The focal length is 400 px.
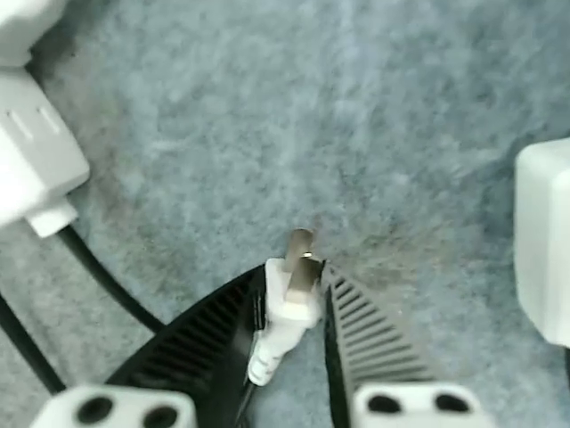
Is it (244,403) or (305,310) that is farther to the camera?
(244,403)

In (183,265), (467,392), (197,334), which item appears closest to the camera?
(467,392)

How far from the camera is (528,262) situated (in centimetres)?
9.8

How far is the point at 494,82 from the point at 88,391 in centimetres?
10.5

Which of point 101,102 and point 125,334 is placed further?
point 125,334

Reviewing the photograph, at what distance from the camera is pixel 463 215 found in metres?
0.103

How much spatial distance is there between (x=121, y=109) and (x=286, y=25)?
4.7cm

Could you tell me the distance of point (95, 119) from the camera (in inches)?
4.18

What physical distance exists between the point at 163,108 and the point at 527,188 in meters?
0.090

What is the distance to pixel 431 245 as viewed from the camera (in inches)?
4.22

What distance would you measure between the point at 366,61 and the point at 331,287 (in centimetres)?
5.6

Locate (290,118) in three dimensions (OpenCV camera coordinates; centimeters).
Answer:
(0.2, -2.4, 9.9)

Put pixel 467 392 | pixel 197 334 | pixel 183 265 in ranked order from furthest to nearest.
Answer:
pixel 183 265
pixel 197 334
pixel 467 392

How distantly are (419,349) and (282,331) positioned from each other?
3.8cm

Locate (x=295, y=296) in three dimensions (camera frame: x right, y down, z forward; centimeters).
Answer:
(0.3, 2.2, 10.9)

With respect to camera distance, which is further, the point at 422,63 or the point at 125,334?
the point at 125,334

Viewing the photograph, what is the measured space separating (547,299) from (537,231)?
16 millimetres

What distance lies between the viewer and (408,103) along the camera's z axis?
3.72 inches

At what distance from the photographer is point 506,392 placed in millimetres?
123

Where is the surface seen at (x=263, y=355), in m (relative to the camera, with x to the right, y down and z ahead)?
(-0.006, 0.043, 0.122)

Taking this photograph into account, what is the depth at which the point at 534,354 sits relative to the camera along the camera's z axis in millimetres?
116

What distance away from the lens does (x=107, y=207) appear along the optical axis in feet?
0.381

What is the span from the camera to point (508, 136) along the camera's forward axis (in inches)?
3.73
